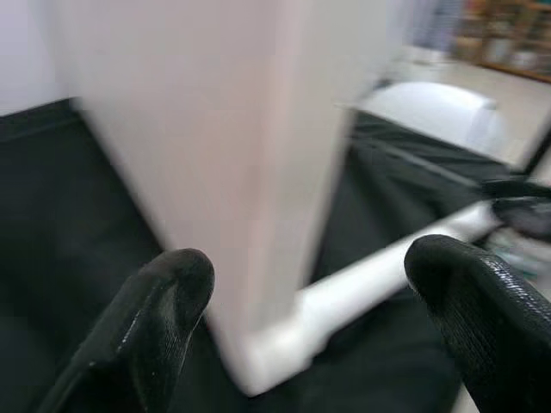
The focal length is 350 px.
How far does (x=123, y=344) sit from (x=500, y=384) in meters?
0.069

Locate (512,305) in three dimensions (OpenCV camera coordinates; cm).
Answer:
(4.2, 1.8, 6.4)

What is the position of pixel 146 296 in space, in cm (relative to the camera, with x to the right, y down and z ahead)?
(-2.7, 1.7, 7.0)

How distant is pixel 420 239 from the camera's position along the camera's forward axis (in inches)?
3.84

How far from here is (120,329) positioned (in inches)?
2.43

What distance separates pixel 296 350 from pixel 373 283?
80mm

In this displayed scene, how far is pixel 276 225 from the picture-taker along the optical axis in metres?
0.170

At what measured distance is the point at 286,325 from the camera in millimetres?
228

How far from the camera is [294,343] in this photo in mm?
230

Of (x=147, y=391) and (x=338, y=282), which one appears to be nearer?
(x=147, y=391)

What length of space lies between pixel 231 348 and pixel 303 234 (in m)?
0.105

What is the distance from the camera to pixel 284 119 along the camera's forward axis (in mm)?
136

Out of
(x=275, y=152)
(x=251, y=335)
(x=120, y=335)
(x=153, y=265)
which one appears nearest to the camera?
(x=120, y=335)

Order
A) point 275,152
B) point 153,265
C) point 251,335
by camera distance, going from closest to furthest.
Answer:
point 153,265 < point 275,152 < point 251,335

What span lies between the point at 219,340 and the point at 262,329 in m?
0.049

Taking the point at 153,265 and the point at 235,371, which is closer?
the point at 153,265

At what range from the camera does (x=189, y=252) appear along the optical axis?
3.76 inches

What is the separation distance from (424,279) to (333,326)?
6.79 inches

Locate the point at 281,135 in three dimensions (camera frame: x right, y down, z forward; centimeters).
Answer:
(-0.1, -2.9, 14.0)

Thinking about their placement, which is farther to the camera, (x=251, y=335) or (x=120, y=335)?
(x=251, y=335)

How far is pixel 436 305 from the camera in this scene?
0.292 ft

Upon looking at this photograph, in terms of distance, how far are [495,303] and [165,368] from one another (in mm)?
67

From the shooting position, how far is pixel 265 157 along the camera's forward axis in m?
0.146
